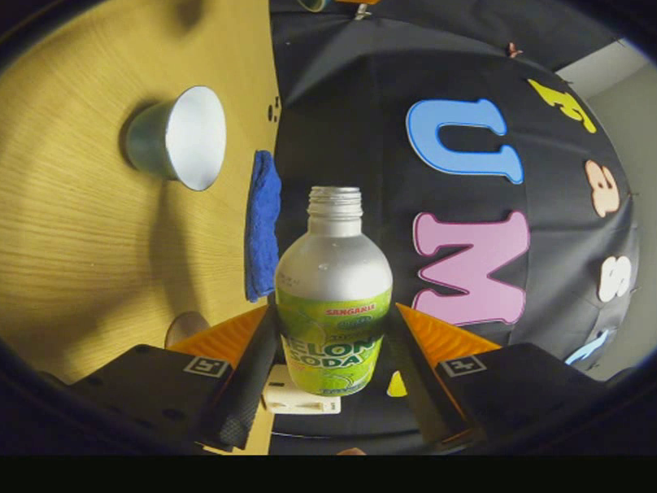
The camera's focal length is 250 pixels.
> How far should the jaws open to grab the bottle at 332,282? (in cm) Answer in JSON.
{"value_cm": 5.9}
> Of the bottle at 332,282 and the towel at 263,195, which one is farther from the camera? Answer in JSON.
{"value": "towel"}
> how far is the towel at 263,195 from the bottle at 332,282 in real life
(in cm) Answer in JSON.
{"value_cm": 37.6}
